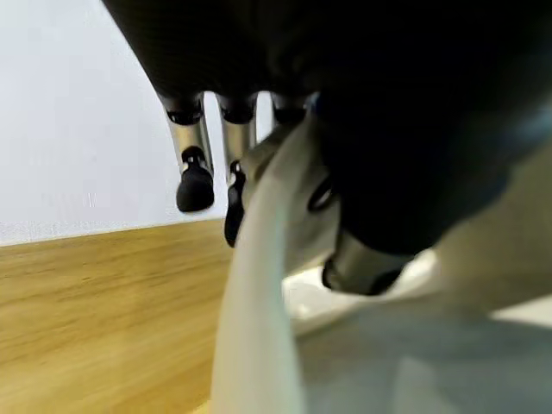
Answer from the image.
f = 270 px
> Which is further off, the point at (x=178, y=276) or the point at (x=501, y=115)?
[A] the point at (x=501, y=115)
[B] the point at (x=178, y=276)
[B] the point at (x=178, y=276)
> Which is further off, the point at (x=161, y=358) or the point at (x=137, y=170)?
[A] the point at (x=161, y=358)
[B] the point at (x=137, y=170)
[B] the point at (x=137, y=170)
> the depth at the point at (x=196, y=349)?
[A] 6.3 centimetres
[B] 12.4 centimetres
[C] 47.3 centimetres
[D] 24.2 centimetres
[B] 12.4 centimetres
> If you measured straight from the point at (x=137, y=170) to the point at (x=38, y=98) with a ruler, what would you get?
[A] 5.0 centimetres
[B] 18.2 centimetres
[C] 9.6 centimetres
[A] 5.0 centimetres
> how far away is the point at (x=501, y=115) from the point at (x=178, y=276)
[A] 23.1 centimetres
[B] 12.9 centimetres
[B] 12.9 centimetres
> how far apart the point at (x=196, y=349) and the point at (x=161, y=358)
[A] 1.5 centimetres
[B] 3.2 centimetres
[A] 1.5 centimetres
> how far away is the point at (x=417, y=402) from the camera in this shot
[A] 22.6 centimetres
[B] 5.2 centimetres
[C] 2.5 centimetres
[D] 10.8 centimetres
[D] 10.8 centimetres
